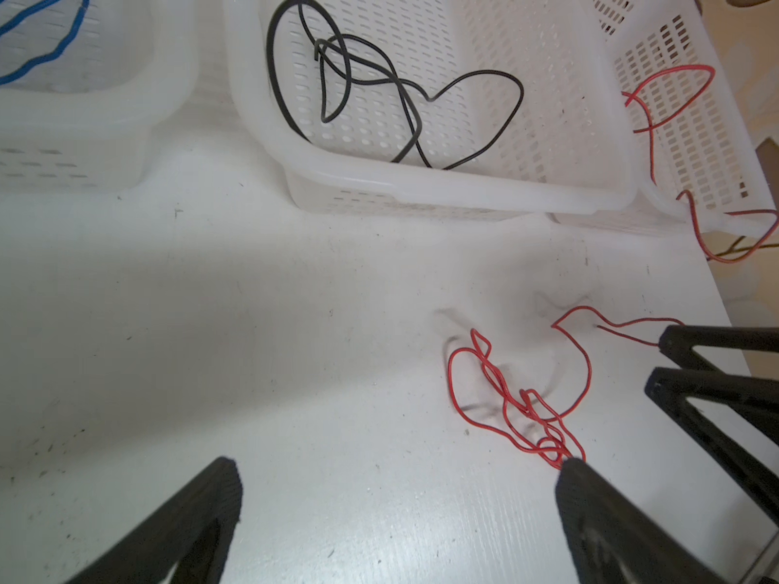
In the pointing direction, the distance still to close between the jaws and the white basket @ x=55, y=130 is 4.4 cm.
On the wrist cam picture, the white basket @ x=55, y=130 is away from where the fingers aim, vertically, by 8.4 cm up.
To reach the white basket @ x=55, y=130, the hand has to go left.
